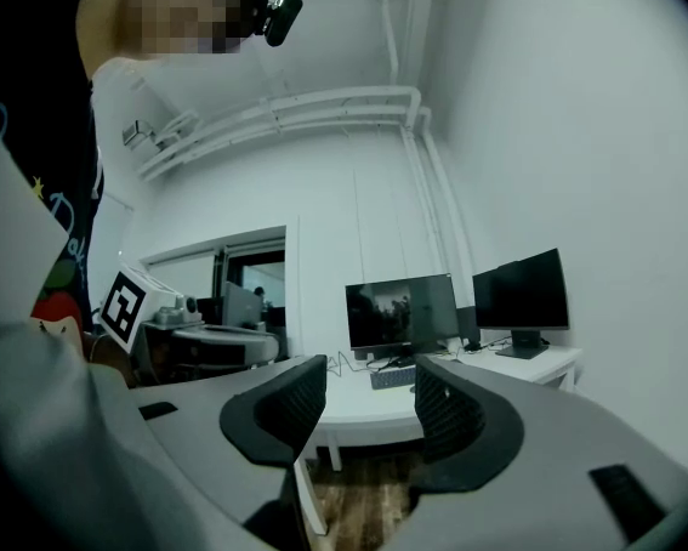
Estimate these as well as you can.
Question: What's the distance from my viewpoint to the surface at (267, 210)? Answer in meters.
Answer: Close to 1.49 metres.

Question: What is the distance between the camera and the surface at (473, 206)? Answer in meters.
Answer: It's about 1.18 metres away.

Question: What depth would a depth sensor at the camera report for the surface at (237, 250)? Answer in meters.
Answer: About 1.65 metres.

